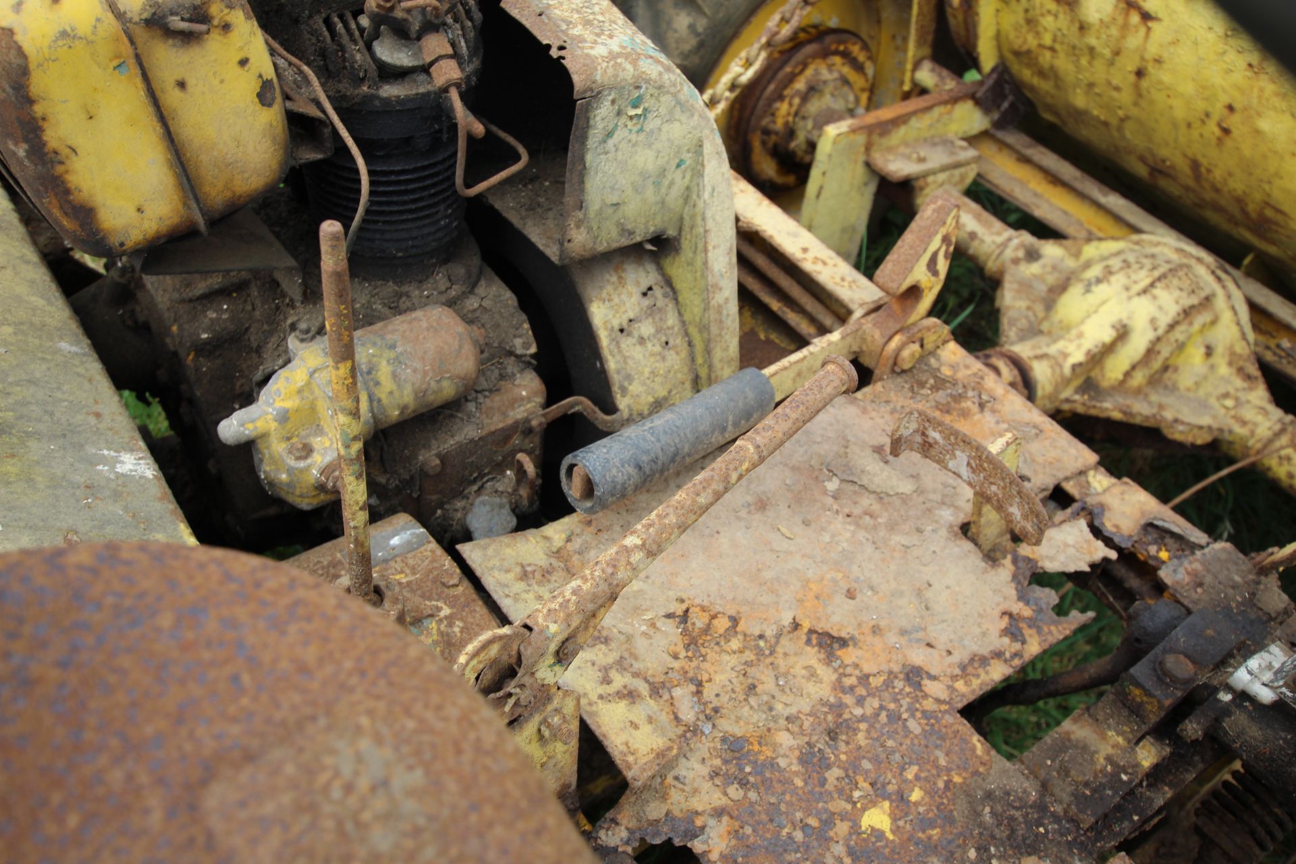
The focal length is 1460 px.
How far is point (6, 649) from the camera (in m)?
0.887
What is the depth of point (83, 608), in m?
0.906
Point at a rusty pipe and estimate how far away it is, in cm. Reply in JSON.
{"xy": [630, 559], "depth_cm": 128.3}
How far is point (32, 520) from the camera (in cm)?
130.4
